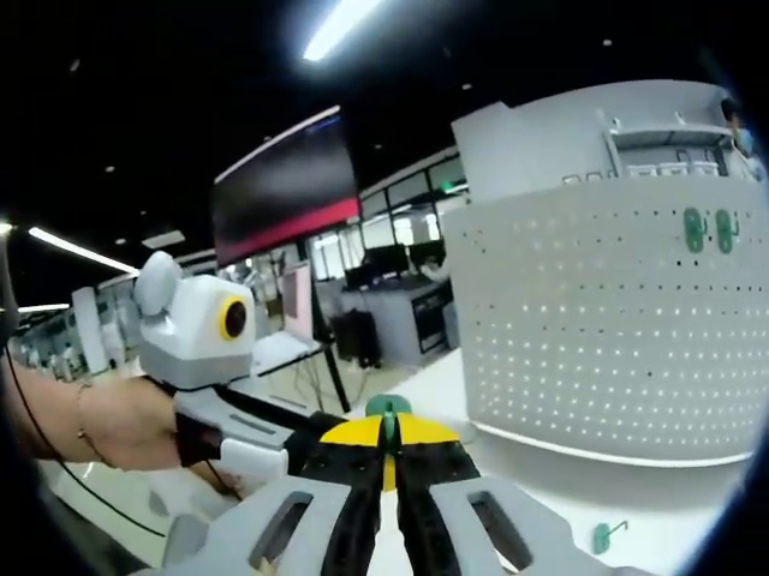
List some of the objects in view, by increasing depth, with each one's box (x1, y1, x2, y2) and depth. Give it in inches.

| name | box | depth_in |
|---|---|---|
| large black display screen | [213, 110, 359, 265] | 24.0 |
| white desk | [252, 331, 322, 377] | 29.3 |
| black computer monitor | [345, 264, 374, 290] | 118.7 |
| black computer monitor | [364, 244, 409, 276] | 124.7 |
| black computer monitor | [409, 240, 446, 269] | 153.6 |

